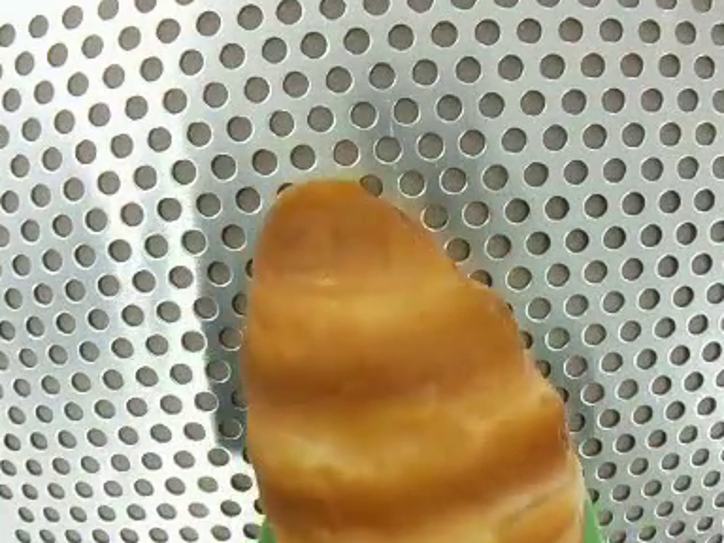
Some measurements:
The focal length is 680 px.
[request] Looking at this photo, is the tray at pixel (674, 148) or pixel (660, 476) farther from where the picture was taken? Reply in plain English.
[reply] Of the tray at pixel (674, 148) and pixel (660, 476), the one farther from the camera is pixel (660, 476).
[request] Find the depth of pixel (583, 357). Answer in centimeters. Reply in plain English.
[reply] The image puts pixel (583, 357) at a depth of 14 cm.
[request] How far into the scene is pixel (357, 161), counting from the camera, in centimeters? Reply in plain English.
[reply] From the lens, pixel (357, 161) is about 13 cm away.
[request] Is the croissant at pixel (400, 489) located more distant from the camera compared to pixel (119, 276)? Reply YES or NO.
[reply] NO
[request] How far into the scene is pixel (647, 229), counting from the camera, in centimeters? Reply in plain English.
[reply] The camera is separated from pixel (647, 229) by 13 cm.
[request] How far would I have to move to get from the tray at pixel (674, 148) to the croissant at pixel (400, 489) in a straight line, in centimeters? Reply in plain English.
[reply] The vector from the tray at pixel (674, 148) to the croissant at pixel (400, 489) has a length of 9 cm.
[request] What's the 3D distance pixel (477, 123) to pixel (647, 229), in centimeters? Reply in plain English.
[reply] The actual distance between pixel (477, 123) and pixel (647, 229) is close to 4 cm.
